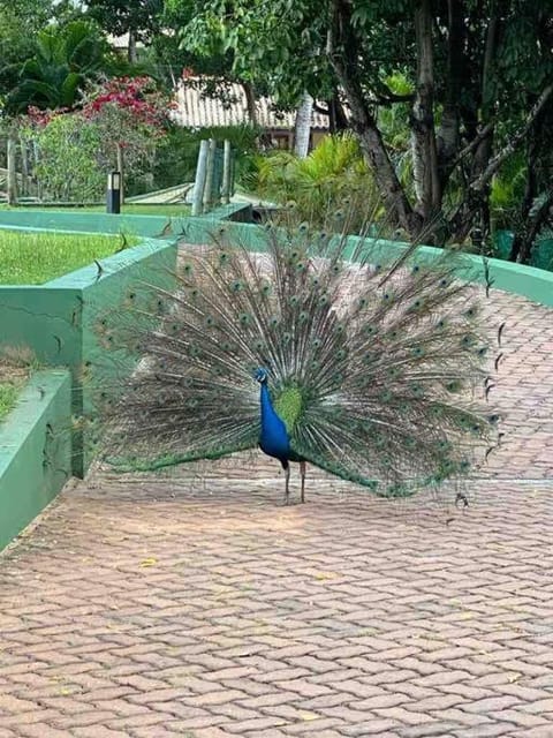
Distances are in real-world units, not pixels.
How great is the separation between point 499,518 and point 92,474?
8.21ft

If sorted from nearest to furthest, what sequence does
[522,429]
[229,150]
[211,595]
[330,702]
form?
[330,702] → [211,595] → [522,429] → [229,150]

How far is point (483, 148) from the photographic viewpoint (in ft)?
66.3

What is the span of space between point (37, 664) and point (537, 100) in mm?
15120

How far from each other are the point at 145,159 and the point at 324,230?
18.9 metres

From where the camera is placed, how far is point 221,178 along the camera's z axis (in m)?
22.2

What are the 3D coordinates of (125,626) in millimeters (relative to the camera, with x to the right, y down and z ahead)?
(-619, 1053, 5852)

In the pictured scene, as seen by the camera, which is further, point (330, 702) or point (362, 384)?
point (362, 384)

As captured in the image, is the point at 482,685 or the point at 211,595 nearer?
the point at 482,685

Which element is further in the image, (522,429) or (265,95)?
(265,95)

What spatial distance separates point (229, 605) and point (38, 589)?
87cm

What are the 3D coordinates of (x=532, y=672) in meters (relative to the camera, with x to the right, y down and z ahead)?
(0.95, 1.13, 5.31)

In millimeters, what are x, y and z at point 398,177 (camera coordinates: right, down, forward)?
(1820, -2873, 21438)

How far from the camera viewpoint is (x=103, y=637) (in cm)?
571

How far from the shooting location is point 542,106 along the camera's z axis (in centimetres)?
1891

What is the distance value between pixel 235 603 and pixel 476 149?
581 inches

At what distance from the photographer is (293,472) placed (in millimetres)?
9023

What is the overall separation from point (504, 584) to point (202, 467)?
2.76 meters

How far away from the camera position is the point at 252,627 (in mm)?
5840

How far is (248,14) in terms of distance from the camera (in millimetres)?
17344

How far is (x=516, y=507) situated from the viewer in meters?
8.16

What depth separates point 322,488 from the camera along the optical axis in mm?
8641

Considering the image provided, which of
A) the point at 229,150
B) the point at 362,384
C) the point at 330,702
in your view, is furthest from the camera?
the point at 229,150
